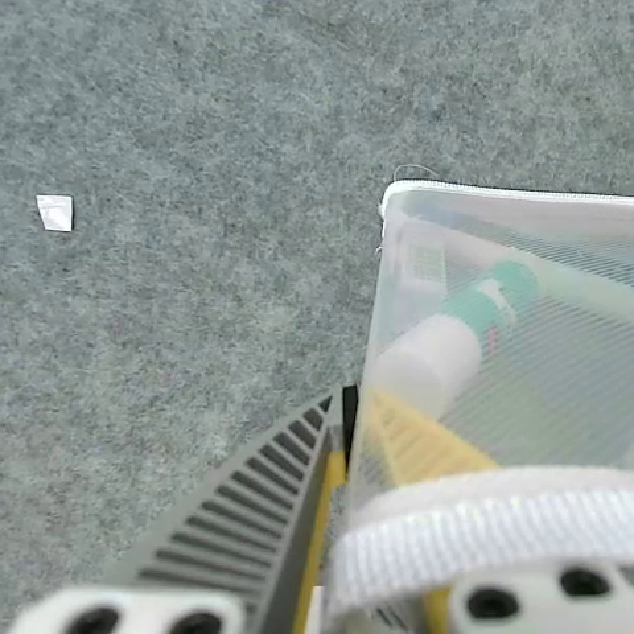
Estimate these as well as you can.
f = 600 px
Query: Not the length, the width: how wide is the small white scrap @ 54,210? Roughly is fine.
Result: around 13 millimetres
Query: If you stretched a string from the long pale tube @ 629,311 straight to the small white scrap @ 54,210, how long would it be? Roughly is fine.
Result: around 226 millimetres
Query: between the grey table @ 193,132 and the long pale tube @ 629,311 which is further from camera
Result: the grey table
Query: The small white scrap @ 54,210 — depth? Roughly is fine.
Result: around 246 millimetres
